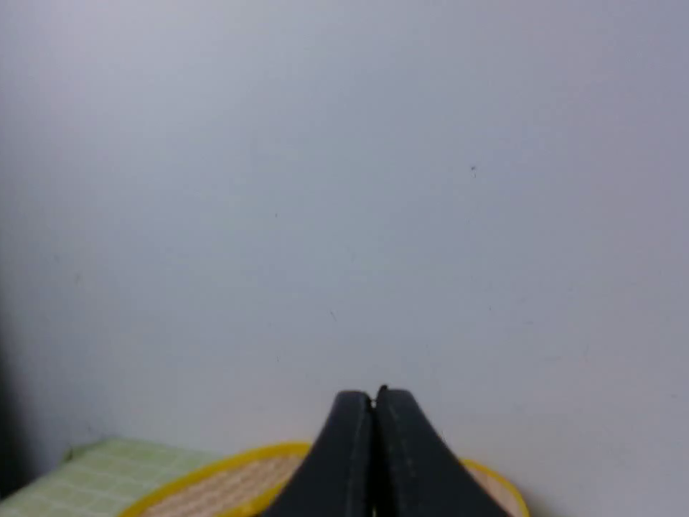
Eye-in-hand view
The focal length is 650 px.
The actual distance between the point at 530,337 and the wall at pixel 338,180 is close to 10.8 in.
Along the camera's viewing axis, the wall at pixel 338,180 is 29.4 in out.
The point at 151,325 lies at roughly 39.3 in from the camera.
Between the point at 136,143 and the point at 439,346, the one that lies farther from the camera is the point at 136,143.
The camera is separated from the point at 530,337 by 26.8 in.
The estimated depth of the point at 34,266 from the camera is 43.8 in.
